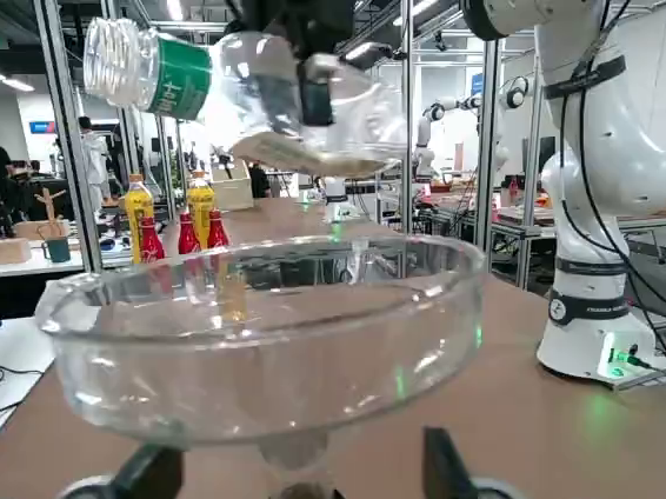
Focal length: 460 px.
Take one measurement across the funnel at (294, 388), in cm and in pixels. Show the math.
True size ≈ 8.5 cm
Edge pixels: (65, 392), (435, 386)
Apparent size = √((435 - 65)² + (392 - 386)²) = 370 px
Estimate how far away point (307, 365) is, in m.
0.090
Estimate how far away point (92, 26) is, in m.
0.301
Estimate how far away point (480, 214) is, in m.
1.580
